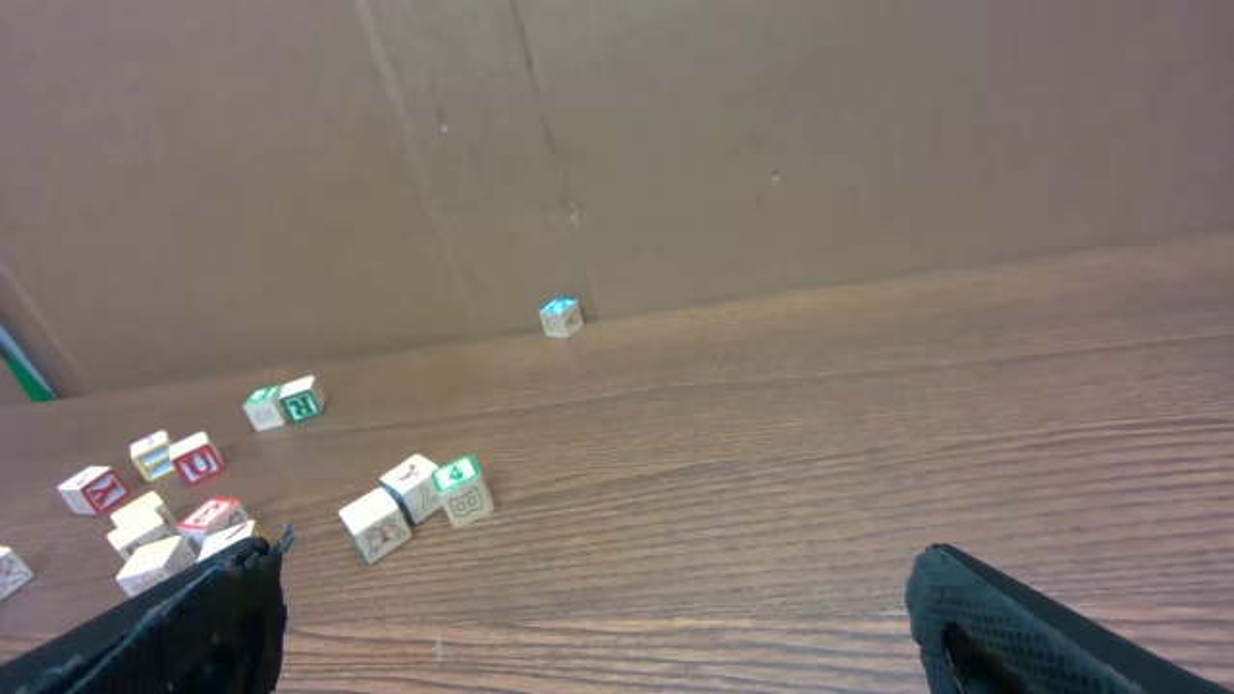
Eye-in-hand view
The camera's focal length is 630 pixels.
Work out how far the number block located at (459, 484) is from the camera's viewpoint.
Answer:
About 39.5 centimeters from the camera.
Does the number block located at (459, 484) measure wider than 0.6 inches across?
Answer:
Yep.
